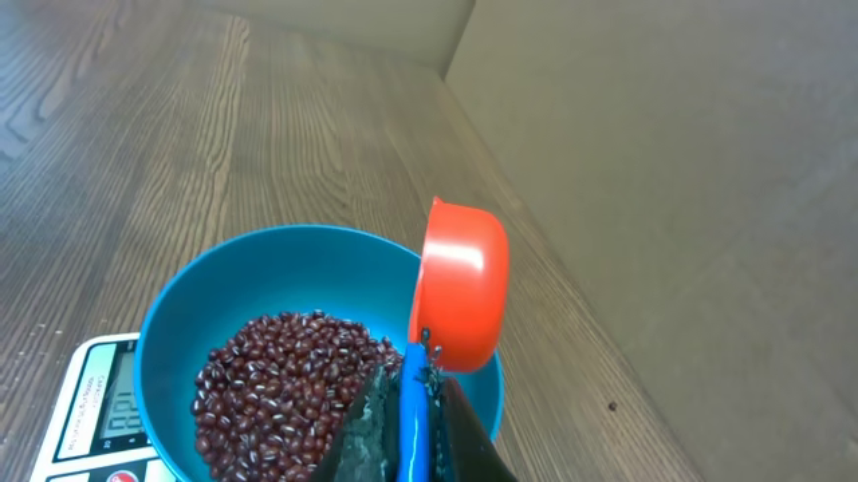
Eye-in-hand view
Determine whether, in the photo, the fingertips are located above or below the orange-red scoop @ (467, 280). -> below
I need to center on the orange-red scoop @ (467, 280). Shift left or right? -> right
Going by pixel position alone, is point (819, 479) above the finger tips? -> no
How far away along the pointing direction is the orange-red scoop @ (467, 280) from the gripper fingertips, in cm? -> 5.1 cm
